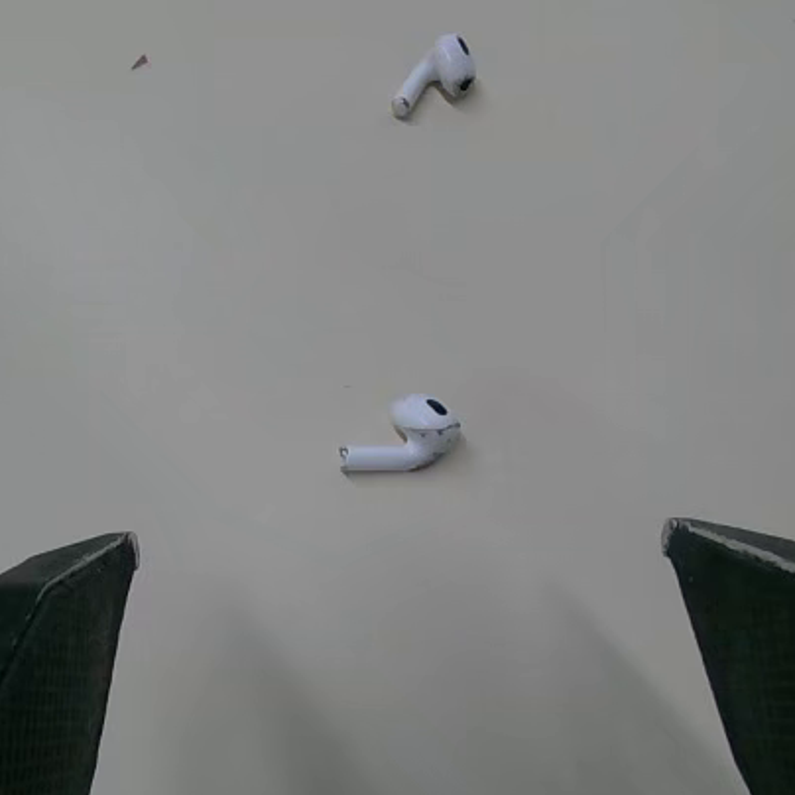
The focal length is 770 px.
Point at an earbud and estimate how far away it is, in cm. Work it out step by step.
Location: (447, 67)
Edges: (418, 68), (455, 97)
Span in pixels = √((455 - 418)² + (97 - 68)²) = 47 px
Actual span ≈ 1.5 cm
Distance = focal length · actual span / span in pixels = 770 · 1.5 / 47 = 24.6 cm
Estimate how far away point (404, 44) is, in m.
0.24
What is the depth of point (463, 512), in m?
0.18
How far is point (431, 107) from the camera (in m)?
0.24
